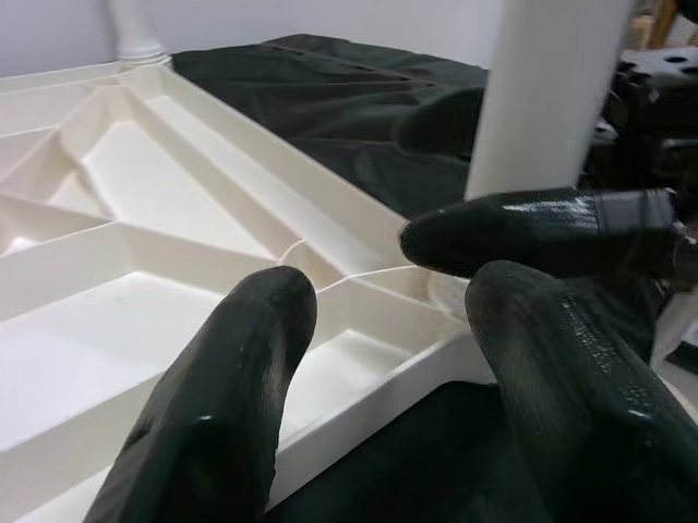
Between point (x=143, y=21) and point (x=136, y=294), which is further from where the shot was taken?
point (x=143, y=21)
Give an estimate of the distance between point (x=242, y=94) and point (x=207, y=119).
10.8 centimeters
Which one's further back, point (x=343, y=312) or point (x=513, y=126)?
point (x=343, y=312)
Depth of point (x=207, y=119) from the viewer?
32.8 centimeters
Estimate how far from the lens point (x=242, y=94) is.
42.1 centimeters
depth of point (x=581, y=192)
11.8 centimeters
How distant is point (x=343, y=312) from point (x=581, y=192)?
9.6 centimeters
